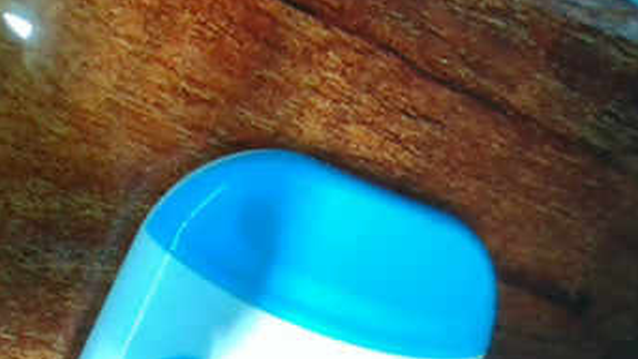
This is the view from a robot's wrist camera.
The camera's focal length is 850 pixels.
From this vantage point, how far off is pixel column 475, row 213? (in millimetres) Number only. 353
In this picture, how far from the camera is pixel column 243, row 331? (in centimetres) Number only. 28.0
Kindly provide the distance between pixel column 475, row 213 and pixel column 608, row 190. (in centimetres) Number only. 6.7
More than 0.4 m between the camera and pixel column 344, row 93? nope
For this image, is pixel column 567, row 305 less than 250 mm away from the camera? nope
